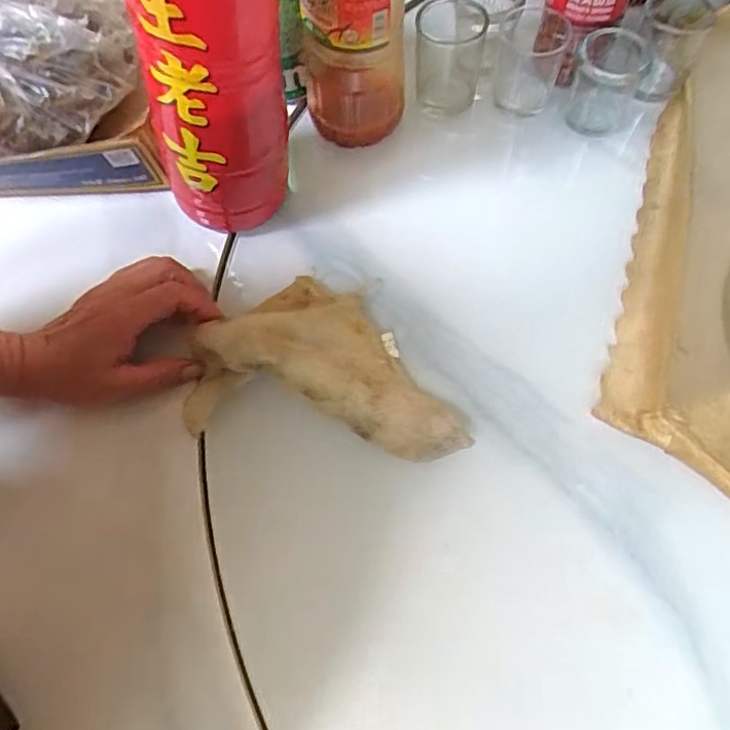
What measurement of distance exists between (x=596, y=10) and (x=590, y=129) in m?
0.087

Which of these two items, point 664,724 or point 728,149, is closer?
point 664,724

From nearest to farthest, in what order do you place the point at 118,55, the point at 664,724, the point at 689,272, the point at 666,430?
the point at 664,724 < the point at 666,430 < the point at 689,272 < the point at 118,55

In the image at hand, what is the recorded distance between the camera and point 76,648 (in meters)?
0.374

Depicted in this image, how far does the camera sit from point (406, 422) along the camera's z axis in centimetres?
37.2

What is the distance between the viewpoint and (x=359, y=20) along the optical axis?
39.4cm

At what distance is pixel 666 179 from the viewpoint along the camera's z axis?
467 mm

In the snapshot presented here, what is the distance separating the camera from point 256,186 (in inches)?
16.37

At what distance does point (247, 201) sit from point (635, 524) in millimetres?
338

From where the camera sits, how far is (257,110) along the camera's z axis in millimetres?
354

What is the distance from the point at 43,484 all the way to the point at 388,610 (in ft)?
0.803

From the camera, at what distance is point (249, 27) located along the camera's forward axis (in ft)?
0.978

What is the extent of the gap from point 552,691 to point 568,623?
3.8 centimetres

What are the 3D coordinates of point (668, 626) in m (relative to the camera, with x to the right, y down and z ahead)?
(0.175, 0.151, 0.344)

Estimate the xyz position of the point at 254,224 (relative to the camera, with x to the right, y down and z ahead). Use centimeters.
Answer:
(-8.5, -10.8, 45.8)

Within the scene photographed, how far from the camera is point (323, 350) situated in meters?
0.383

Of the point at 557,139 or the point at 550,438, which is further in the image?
the point at 557,139

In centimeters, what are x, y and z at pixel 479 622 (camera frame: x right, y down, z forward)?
(6.8, 15.3, 35.5)

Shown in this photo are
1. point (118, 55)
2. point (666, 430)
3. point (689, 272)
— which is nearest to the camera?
point (666, 430)

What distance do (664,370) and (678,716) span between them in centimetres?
19.8

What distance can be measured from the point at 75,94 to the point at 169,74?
0.591 ft

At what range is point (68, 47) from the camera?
0.448 meters
